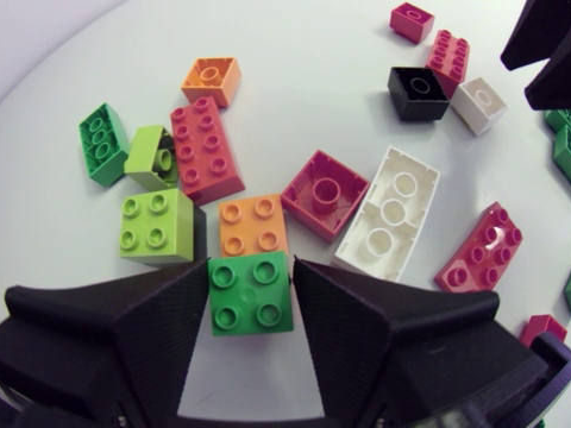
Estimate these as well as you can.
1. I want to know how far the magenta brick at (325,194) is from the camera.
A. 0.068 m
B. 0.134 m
B.
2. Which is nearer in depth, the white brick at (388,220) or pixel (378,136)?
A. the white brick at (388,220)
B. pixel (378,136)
A.
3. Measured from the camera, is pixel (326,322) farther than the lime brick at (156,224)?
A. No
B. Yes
A.
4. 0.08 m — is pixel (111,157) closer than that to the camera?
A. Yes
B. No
B.
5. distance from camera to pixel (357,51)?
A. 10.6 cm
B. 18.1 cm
B.
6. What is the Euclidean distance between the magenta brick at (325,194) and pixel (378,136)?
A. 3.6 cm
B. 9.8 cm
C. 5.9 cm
C.
